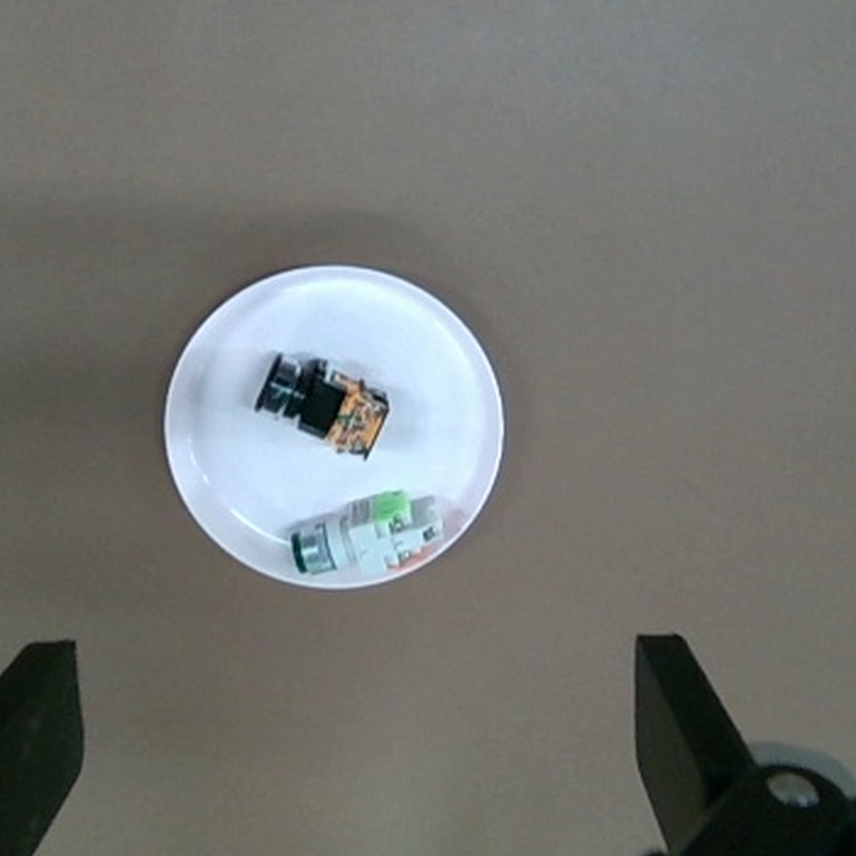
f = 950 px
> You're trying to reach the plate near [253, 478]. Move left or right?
Should be left.
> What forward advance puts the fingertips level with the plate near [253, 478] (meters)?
Something like 0.366 m.
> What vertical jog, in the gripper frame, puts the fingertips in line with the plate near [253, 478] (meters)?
Move the gripper 0.077 m down.
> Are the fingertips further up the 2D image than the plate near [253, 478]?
No.
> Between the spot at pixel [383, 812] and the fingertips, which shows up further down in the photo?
The spot at pixel [383, 812] is further down in the photo.
